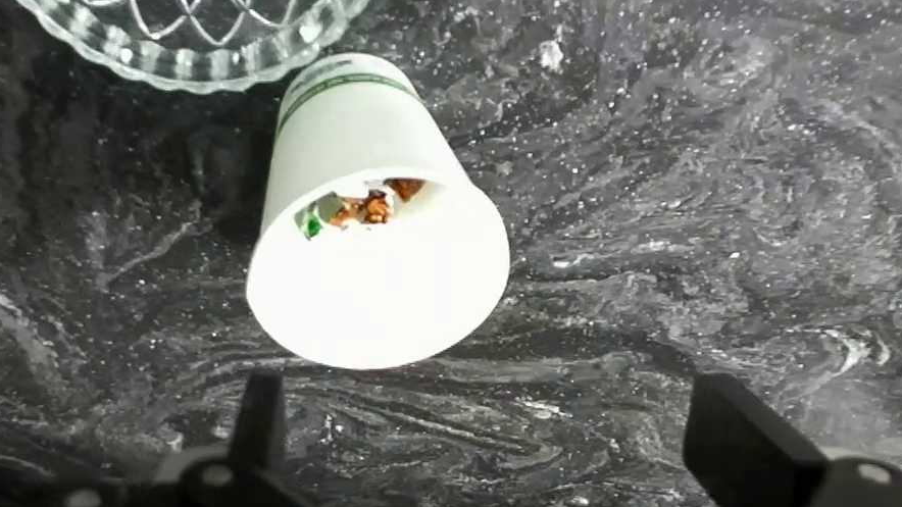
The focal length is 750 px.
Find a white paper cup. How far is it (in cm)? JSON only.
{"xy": [370, 296], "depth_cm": 30.0}
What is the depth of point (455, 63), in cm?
32.3
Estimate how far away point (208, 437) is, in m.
0.481
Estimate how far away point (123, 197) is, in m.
0.350
